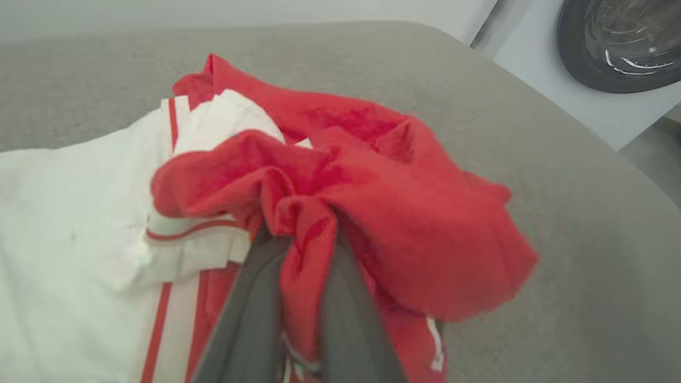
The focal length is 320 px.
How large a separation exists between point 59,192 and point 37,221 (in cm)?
1.7

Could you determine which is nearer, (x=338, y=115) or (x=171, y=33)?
(x=338, y=115)

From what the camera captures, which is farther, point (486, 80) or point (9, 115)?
point (486, 80)

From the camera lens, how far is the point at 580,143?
0.399 m

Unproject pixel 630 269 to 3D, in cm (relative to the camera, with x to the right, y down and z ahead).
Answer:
(24.7, 6.6, 28.4)

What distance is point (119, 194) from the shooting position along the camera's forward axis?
0.501ft

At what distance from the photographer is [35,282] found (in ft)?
0.420

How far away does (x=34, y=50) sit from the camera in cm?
21.7

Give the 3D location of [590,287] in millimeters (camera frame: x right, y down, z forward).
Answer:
(186, 72, 250)

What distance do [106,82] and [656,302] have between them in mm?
468

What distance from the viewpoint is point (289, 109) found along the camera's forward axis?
0.203 metres

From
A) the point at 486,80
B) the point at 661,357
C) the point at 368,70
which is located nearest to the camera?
the point at 661,357

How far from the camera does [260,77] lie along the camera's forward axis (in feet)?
0.882

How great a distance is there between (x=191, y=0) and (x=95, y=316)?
471 millimetres

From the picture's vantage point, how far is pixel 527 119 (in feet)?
1.273

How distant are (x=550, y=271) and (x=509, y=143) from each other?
0.139 m

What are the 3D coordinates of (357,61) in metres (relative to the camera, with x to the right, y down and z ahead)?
(0.018, -0.143, 0.346)

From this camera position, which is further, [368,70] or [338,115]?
[368,70]

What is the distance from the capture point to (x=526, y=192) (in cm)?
28.5

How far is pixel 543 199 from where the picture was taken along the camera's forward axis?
0.290 m

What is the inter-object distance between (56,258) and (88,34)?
221 millimetres

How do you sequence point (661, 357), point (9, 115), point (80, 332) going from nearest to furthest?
point (80, 332)
point (9, 115)
point (661, 357)

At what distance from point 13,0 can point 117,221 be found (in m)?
0.404
